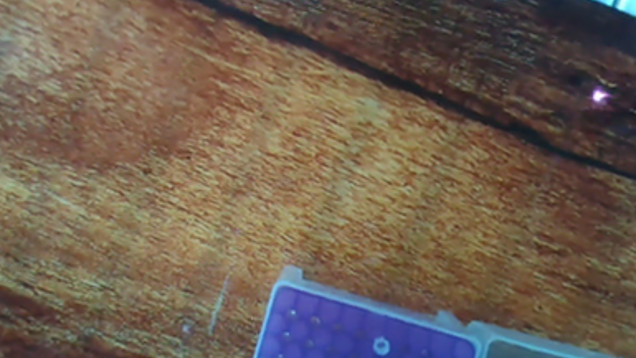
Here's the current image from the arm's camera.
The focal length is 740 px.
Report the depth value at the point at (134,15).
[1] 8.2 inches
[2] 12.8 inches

2

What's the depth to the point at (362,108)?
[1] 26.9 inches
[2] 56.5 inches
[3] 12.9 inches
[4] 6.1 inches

3

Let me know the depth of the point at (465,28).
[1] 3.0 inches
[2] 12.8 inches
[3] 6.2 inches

2

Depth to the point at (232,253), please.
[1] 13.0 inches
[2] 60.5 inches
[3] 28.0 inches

1

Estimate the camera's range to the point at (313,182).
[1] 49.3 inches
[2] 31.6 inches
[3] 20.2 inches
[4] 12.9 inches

4

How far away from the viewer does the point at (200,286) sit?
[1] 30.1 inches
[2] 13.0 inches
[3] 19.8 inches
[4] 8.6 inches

2

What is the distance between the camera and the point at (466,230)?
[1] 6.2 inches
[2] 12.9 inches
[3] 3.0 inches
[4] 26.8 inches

2

